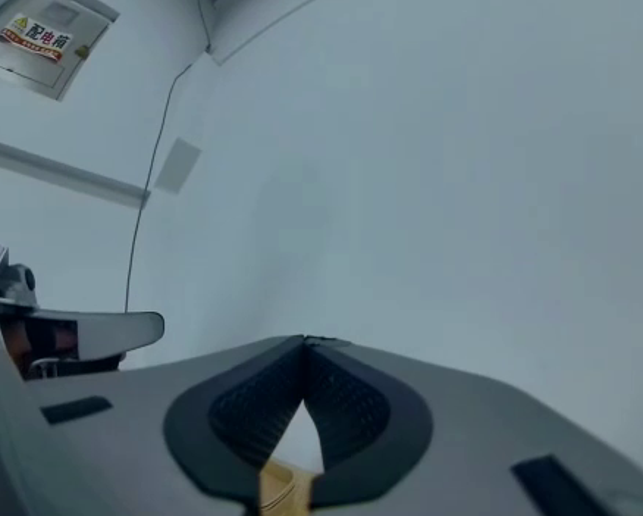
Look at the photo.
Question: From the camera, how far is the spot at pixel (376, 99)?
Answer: 15.1 inches.

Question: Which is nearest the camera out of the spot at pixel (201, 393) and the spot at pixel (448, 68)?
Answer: The spot at pixel (201, 393).

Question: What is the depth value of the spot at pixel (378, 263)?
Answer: 14.6 inches.

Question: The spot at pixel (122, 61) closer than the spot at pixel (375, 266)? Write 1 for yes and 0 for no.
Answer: 0

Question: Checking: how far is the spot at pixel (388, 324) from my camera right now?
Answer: 14.0 inches.

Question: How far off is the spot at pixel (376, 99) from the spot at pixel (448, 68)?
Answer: 6.4 inches.

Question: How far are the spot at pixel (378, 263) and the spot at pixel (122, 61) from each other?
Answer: 43.7 inches.

